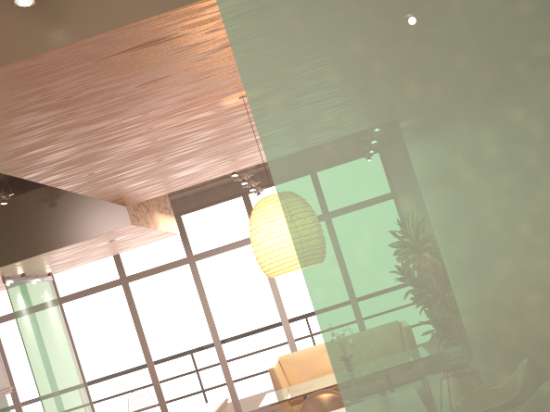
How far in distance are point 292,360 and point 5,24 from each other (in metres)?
7.76

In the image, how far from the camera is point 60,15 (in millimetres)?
3100

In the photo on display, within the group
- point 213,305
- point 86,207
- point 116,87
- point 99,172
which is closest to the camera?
point 116,87

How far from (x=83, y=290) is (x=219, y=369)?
7.50 feet

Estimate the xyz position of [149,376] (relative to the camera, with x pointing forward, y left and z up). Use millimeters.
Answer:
(11680, 1801, -2454)

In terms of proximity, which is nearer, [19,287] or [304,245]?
[304,245]

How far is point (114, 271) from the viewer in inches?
466

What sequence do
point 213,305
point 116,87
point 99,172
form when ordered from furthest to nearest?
point 213,305
point 99,172
point 116,87

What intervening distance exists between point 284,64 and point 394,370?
76cm

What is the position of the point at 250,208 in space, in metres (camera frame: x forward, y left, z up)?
(11.72, 0.34, -0.05)

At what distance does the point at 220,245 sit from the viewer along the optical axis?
11.7 metres

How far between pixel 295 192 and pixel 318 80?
0.27 metres

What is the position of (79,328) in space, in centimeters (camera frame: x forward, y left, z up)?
(1181, 283, -177)

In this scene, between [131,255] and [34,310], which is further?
[131,255]

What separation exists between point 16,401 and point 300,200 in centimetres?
1097

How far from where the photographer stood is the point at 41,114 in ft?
12.6

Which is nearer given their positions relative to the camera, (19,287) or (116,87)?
(116,87)

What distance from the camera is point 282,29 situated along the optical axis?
1.95m

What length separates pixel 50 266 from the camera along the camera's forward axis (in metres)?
8.61

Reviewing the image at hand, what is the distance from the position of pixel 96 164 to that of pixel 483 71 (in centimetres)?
373

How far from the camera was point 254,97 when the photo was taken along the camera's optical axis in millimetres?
1947

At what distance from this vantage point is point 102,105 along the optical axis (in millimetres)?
3996

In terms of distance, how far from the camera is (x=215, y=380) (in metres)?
11.6
